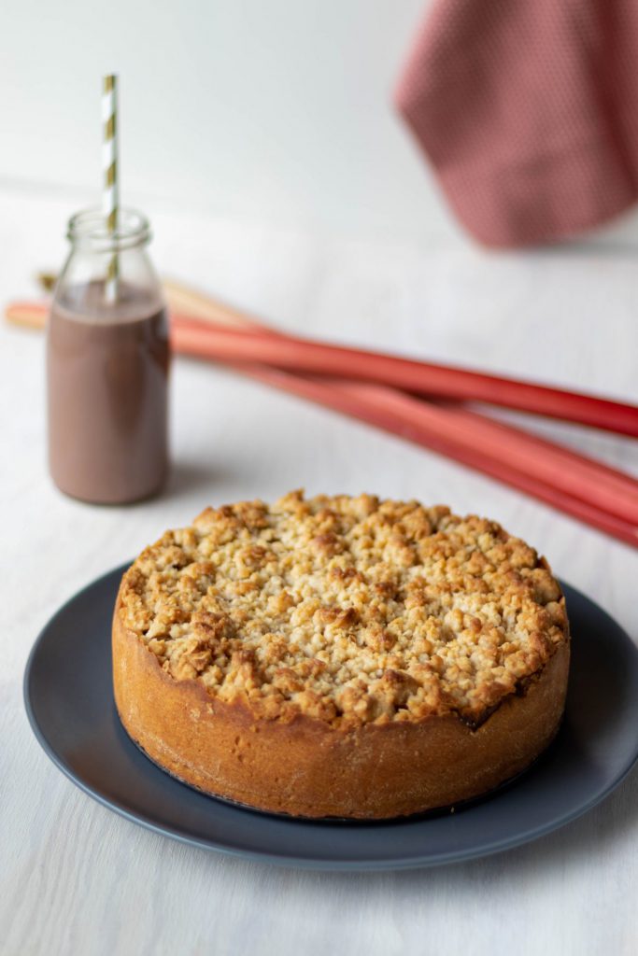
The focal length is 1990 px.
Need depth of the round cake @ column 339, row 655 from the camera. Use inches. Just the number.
32

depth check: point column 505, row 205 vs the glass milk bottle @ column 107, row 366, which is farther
point column 505, row 205

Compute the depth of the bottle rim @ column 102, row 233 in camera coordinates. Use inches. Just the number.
39

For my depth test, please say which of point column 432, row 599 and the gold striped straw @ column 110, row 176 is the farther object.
gold striped straw @ column 110, row 176

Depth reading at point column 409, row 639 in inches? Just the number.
32

